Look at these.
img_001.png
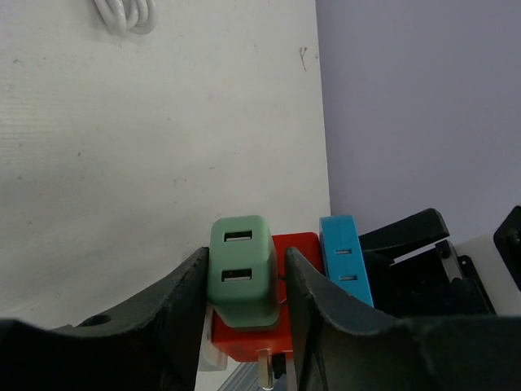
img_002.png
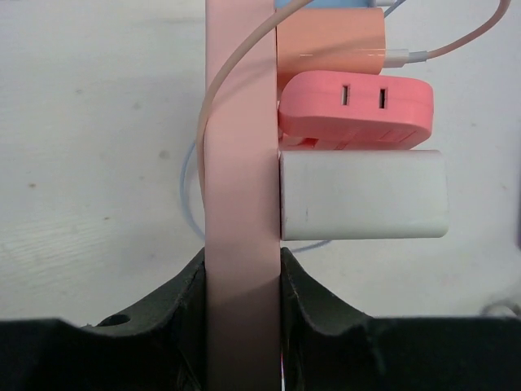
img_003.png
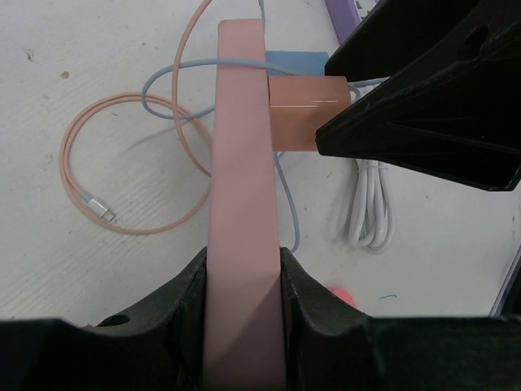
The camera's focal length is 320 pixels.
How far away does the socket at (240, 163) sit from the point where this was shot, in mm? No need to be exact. Close to 134 mm.
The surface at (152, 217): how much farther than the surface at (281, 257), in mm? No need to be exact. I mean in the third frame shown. 132 mm farther.
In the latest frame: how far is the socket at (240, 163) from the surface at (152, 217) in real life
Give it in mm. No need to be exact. They're about 152 mm apart.
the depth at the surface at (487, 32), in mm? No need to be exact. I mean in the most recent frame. The surface at (487, 32) sits about 82 mm away.
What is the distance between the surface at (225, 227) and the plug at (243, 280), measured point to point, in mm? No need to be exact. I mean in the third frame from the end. Looks like 26 mm.
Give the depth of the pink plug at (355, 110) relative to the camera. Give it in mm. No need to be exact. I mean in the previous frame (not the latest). Depth: 119 mm.
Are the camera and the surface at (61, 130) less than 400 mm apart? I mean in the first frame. yes
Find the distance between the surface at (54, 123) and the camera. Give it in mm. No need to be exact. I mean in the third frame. I'd estimate 242 mm.
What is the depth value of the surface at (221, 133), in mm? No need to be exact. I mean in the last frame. About 142 mm from the camera.
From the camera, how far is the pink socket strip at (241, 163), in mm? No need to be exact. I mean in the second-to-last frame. I'd say 119 mm.
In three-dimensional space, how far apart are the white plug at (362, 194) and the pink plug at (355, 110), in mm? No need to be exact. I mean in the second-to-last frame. I'd say 32 mm.
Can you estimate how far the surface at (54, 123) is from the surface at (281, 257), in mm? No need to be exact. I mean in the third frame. I'd say 221 mm.
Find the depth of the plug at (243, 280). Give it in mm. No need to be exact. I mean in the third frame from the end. Depth: 128 mm.
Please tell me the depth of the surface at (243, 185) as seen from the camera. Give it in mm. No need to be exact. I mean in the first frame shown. 440 mm from the camera.
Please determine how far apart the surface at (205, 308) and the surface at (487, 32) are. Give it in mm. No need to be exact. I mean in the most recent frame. Roughly 122 mm in a straight line.
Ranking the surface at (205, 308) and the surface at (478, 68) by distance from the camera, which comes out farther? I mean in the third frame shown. That would be the surface at (205, 308).
